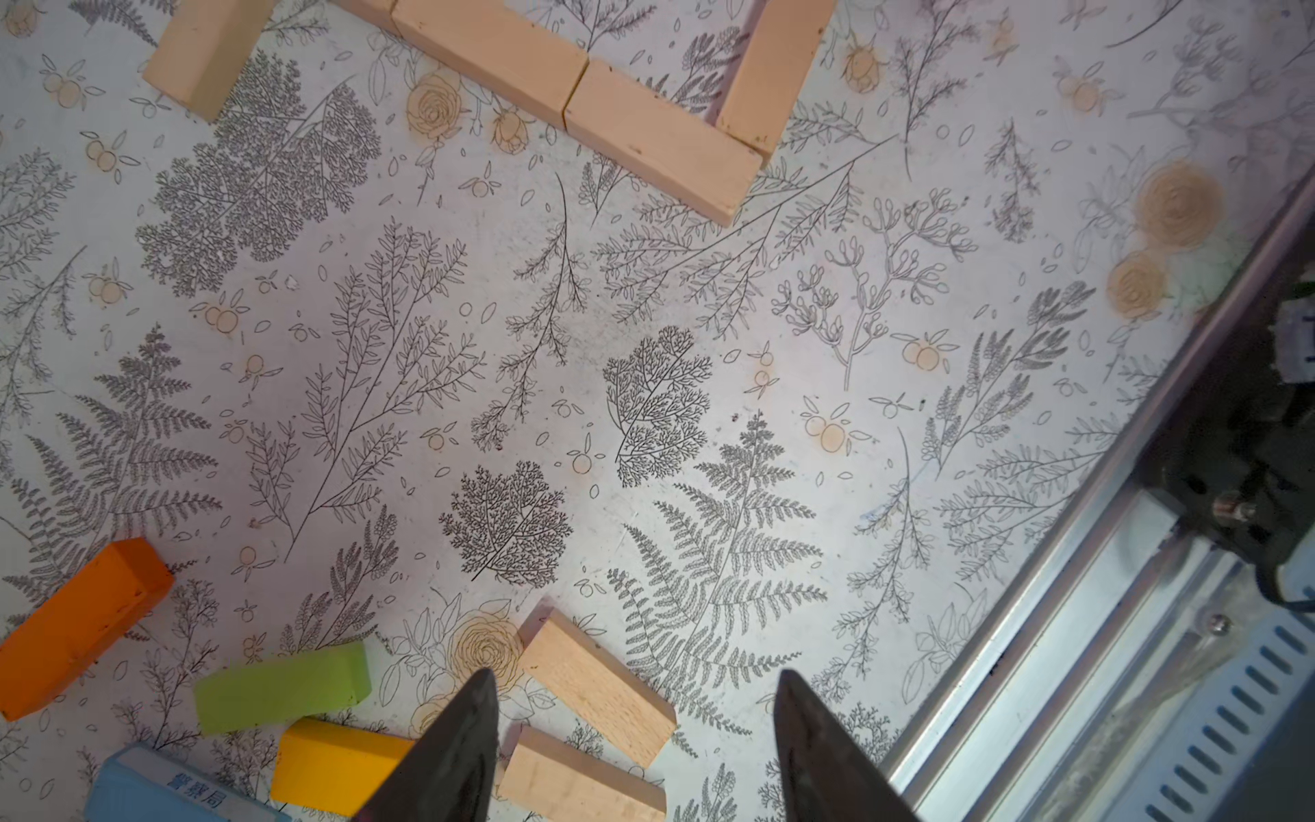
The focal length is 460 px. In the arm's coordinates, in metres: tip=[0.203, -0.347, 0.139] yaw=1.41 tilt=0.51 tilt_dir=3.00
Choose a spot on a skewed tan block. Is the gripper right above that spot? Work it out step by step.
Skewed tan block: pixel (564, 657)
Where the gripper would land: (644, 549)
Offset right in the picture: about -0.037 m
Offset up in the picture: about -0.042 m
Picture right, in the arm's axes = (cos(yaw), sin(yaw)) = (cos(1.41), sin(1.41)) = (0.160, 0.987)
Picture up, in the arm's axes = (-sin(yaw), cos(yaw)) = (-0.987, 0.160)
Move = offset right * picture right + offset up * picture up = -0.037 * (0.160, 0.987) + (-0.042) * (-0.987, 0.160) = (0.036, -0.043) m
Target = tip + move = (0.203, -0.347) + (0.036, -0.043) = (0.239, -0.390) m
Length of the move = sqrt(0.036^2 + (-0.043)^2) = 0.056 m
Lined up (within 0.02 m)? 0.056 >= 0.02, so no
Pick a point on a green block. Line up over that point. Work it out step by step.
Green block: pixel (298, 686)
Where the gripper would land: (644, 549)
Offset right in the picture: about -0.161 m
Offset up in the picture: about -0.057 m
Picture right, in the arm's axes = (cos(yaw), sin(yaw)) = (cos(1.41), sin(1.41)) = (0.160, 0.987)
Picture up, in the arm's axes = (-sin(yaw), cos(yaw)) = (-0.987, 0.160)
Move = offset right * picture right + offset up * picture up = -0.161 * (0.160, 0.987) + (-0.057) * (-0.987, 0.160) = (0.030, -0.168) m
Target = tip + move = (0.203, -0.347) + (0.030, -0.168) = (0.233, -0.515) m
Length of the move = sqrt(0.030^2 + (-0.168)^2) = 0.171 m
Already lined up (within 0.02 m)? 0.171 >= 0.02, so no
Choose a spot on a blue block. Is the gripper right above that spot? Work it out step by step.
Blue block: pixel (148, 789)
Where the gripper would land: (644, 549)
Offset right in the picture: about -0.230 m
Offset up in the picture: about -0.100 m
Picture right, in the arm's axes = (cos(yaw), sin(yaw)) = (cos(1.41), sin(1.41)) = (0.160, 0.987)
Picture up, in the arm's axes = (-sin(yaw), cos(yaw)) = (-0.987, 0.160)
Move = offset right * picture right + offset up * picture up = -0.230 * (0.160, 0.987) + (-0.100) * (-0.987, 0.160) = (0.062, -0.243) m
Target = tip + move = (0.203, -0.347) + (0.062, -0.243) = (0.265, -0.590) m
Length of the move = sqrt(0.062^2 + (-0.243)^2) = 0.251 m
Lined up (within 0.02 m)? 0.251 >= 0.02, so no
